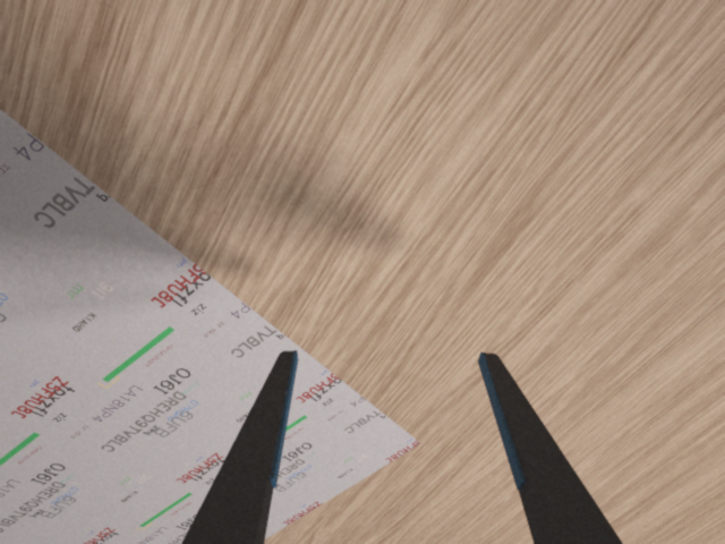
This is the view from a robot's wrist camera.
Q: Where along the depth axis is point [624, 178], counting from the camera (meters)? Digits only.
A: 0.164
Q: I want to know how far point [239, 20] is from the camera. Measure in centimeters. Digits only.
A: 10.8
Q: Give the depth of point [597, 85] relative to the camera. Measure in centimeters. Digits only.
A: 14.0
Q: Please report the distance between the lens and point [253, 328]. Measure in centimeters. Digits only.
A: 16.5
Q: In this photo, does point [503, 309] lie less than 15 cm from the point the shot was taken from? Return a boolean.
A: False
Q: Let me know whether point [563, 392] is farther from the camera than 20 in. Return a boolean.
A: False
